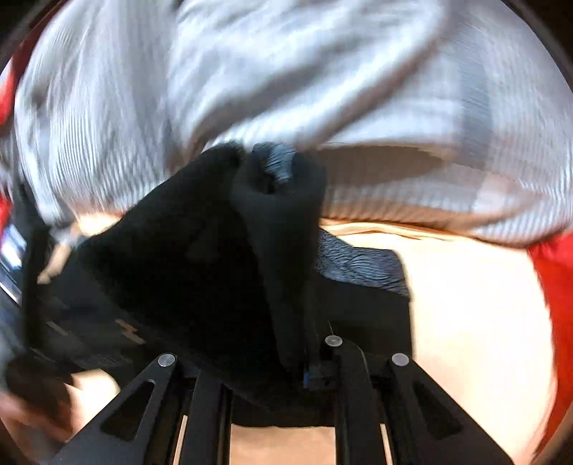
- nearer the camera? the surface at 437,366 or the surface at 127,178
Answer in a sentence.
- Out of the surface at 437,366 and the surface at 127,178, closest to the camera is the surface at 437,366.
- What's the camera's distance to the surface at 125,145? Answer in a sentence.
- In camera coordinates, the surface at 125,145 has a depth of 21.5 cm.
- Quick one: the surface at 391,329 nearer the lens than the surface at 395,279?
- yes
- What's the z-distance of the surface at 123,127 from the camera? Answer in a sentence.
- The depth at the surface at 123,127 is 19.7 cm.
